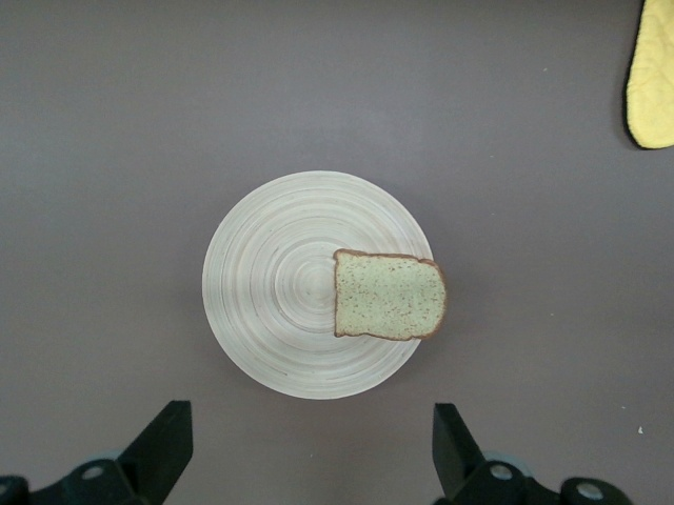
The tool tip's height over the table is 0.397 m.
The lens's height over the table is 0.551 m.
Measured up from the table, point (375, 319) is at 0.041 m.
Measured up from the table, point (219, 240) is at 0.035 m.
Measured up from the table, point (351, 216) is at 0.020 m.
